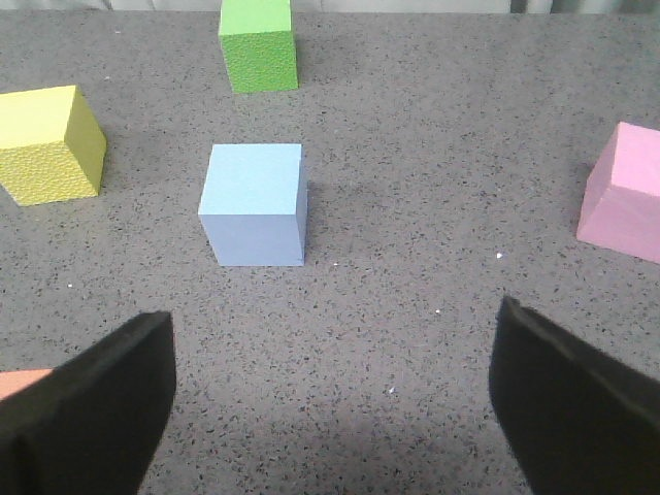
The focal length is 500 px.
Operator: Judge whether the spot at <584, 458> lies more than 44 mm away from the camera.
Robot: yep
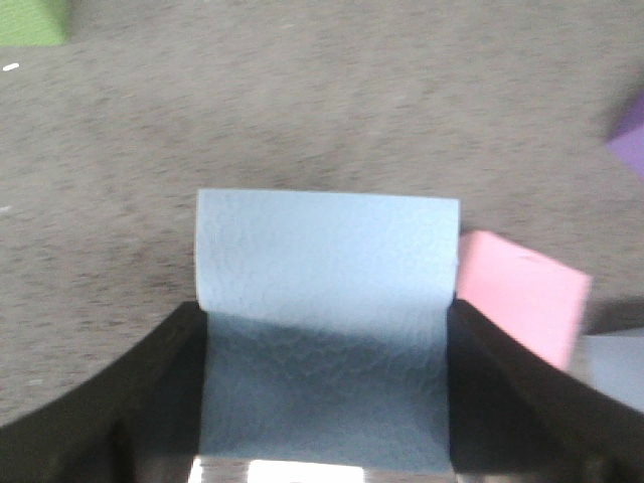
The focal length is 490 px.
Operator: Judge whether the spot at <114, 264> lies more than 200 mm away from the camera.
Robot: yep
